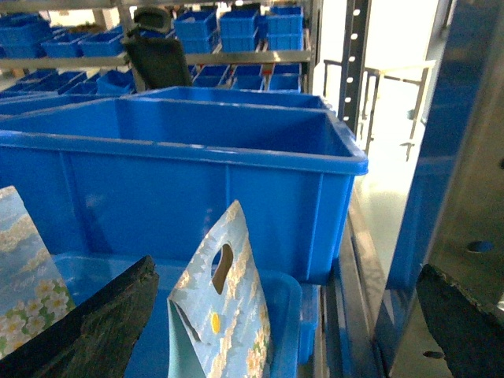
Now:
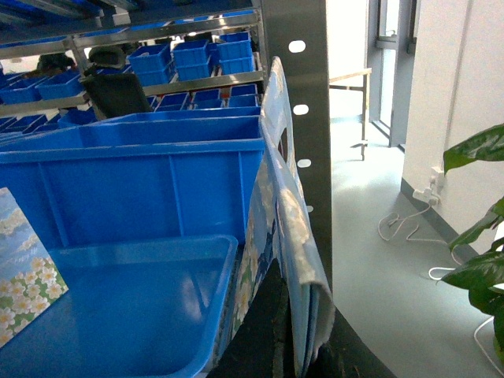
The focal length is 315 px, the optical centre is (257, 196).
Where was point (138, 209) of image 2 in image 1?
[176, 223]
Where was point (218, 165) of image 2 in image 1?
[289, 185]
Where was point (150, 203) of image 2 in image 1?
[193, 219]
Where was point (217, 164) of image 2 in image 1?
[288, 183]
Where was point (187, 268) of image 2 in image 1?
hidden
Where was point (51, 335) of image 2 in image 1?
out of view
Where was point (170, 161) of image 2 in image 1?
[226, 172]
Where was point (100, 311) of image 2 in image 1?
hidden
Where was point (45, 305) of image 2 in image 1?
hidden
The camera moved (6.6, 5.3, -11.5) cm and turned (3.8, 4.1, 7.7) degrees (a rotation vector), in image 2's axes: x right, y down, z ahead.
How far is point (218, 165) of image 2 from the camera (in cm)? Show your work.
Match in image 1: (289, 185)
Lens distortion: small
Corrected for the turn = (289, 185) rotated by (-3.8, -4.1, -7.7) degrees = (266, 203)
Parallax in x = 266 - 218 = 48 px
Pixels from centre = 266 - 257 = 9 px
Depth = (focal length * move right - pixels from centre * move ahead) / parallax = (315 * 6.6 - 9 * (-11.5)) / 48 = (2079 - (-103.5)) / 48 = 2182.5 / 48 = 45.5 cm
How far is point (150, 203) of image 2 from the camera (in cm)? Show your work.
Match in image 1: (193, 219)
Lens distortion: small
Corrected for the turn = (193, 219) rotated by (-3.8, -4.1, -7.7) degrees = (174, 251)
Parallax in y = 251 - 203 = 48 px
Pixels from centre = 251 - 196 = 55 px
Depth = (focal length * move down - pixels from centre * move ahead) / parallax = (315 * 5.3 - 55 * (-11.5)) / 48 = (1669.5 - (-632.5)) / 48 = 2302 / 48 = 48.0 cm
